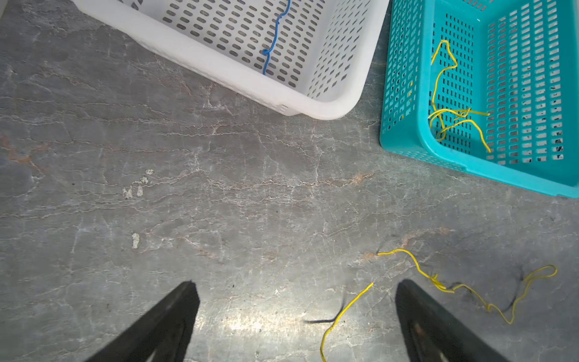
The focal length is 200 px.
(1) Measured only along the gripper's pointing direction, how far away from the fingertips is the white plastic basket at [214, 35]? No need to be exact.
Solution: 23 centimetres
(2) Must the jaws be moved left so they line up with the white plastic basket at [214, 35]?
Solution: yes
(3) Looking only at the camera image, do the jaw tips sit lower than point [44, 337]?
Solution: no
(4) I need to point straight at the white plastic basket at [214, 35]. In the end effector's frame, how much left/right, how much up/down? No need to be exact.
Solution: 9 centimetres to the left; 12 centimetres up
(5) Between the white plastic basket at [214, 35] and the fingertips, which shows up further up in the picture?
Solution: the white plastic basket at [214, 35]
